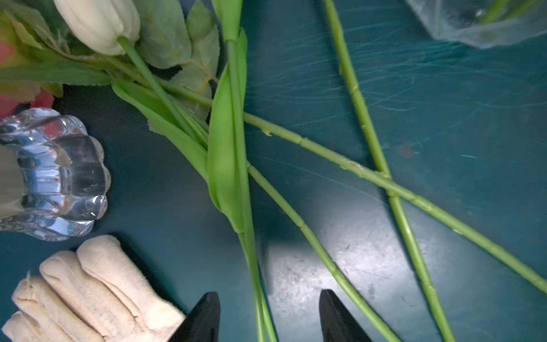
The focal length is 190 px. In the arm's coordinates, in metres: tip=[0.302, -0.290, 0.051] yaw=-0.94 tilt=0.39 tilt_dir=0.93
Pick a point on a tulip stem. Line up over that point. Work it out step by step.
Tulip stem: at (251, 266)
Going straight down, the gripper lands at: (277, 254)
Gap right in the picture ~ -0.016 m
Gap up in the picture ~ -0.005 m
Picture right, in the arm's axes = (cos(yaw), sin(yaw)) = (cos(-0.94), sin(-0.94)) = (0.590, -0.808)
Picture up, in the arm's axes = (-sin(yaw), cos(yaw)) = (0.808, 0.590)
Move = gap right * picture right + gap up * picture up = -0.016 * (0.590, -0.808) + (-0.005) * (0.808, 0.590) = (-0.013, 0.010) m
Target = tip + move = (0.302, -0.290) + (-0.013, 0.010) = (0.289, -0.280) m
Length of the move = sqrt((-0.013)**2 + 0.010**2) = 0.016 m
Lined up to begin with (within 0.02 m)? 0.016 < 0.02, so yes
